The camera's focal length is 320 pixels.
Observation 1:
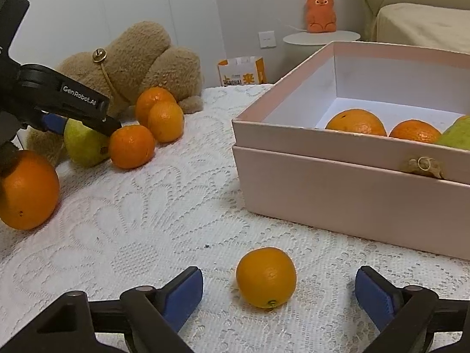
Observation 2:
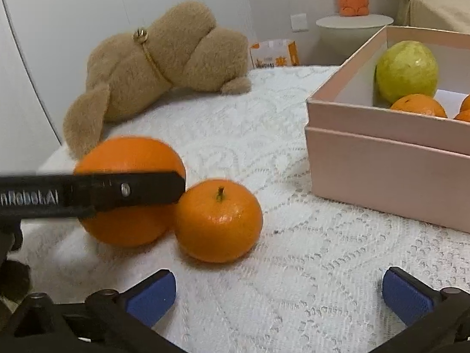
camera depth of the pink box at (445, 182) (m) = 0.162
